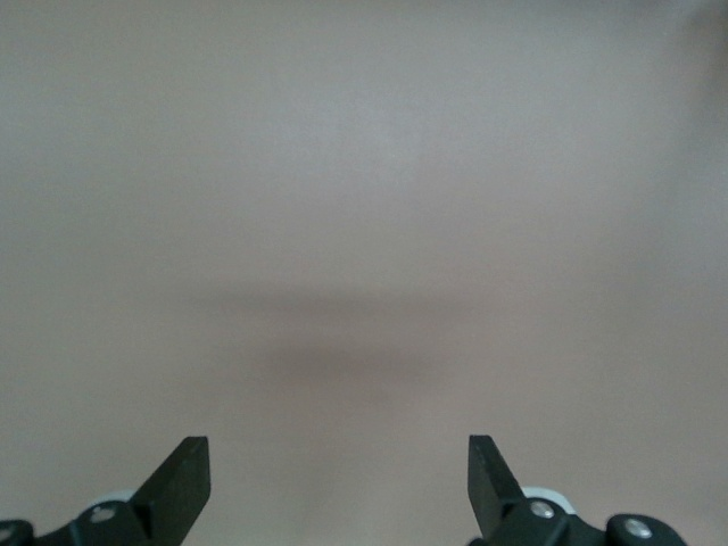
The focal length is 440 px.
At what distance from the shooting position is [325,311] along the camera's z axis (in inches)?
23.62

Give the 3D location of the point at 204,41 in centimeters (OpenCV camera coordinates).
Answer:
(-20.0, -29.0, 53.6)

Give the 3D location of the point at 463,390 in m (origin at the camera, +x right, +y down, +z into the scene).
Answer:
(0.137, 0.161, 0.628)

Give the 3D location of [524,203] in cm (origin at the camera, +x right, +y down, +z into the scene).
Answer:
(20.9, -10.0, 58.5)

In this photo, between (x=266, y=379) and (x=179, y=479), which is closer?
(x=179, y=479)

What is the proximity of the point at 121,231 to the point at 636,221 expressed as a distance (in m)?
0.687

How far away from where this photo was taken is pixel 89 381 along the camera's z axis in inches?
23.85

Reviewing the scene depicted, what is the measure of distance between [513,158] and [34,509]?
32.87 inches

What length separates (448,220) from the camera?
23.03 inches

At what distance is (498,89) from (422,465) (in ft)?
1.743

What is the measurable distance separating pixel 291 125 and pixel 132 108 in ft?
0.653

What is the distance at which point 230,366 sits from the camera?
0.609 metres

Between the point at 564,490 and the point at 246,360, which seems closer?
the point at 246,360

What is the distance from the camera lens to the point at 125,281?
1.915ft

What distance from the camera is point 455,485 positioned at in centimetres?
65.4

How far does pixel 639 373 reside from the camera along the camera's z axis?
0.633 m

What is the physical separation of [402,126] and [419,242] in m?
0.151

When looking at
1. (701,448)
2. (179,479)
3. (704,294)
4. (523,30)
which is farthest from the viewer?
(701,448)

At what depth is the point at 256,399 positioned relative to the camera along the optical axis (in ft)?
2.031

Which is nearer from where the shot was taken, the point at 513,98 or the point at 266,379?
the point at 513,98

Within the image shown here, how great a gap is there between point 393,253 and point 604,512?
0.521 metres

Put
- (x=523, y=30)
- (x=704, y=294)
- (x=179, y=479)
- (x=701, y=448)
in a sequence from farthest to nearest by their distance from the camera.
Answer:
(x=701, y=448) → (x=704, y=294) → (x=523, y=30) → (x=179, y=479)

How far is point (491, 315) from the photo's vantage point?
24.01 inches
